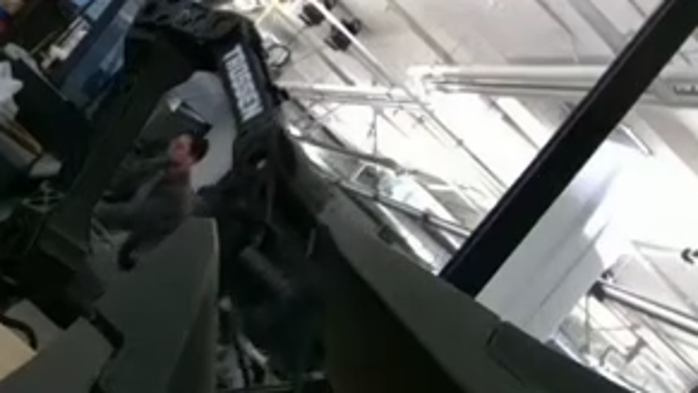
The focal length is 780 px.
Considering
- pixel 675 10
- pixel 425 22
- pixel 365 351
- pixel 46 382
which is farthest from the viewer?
pixel 425 22

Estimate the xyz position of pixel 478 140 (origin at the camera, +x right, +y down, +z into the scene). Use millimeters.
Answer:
(677, -316, 4416)

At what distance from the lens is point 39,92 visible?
1150mm

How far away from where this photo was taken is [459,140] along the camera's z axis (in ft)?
14.611

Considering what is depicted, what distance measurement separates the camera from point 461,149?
176.53 inches

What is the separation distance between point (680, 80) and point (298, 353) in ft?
10.966

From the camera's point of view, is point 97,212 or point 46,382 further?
point 97,212

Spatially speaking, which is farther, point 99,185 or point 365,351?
point 99,185

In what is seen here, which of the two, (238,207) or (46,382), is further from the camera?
(238,207)

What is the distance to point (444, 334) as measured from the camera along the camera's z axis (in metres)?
0.075

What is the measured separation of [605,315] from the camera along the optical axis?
4826 millimetres

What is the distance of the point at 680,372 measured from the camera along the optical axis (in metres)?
4.672

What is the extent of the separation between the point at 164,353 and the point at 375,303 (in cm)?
2.4

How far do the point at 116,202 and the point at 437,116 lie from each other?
12.719ft

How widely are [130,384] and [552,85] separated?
3.953 meters

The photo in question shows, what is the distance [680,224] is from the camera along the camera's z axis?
170.46 inches

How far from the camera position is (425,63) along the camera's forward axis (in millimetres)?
4645

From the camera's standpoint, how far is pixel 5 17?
327.2cm

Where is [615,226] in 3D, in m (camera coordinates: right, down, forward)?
(1.190, 0.123, 3.884)

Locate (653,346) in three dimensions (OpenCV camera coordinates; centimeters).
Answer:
(162.8, 80.3, 474.3)

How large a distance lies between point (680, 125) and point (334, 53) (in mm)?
1835

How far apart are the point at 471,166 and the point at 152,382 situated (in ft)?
14.770

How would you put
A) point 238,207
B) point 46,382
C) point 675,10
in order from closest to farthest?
point 46,382 < point 238,207 < point 675,10
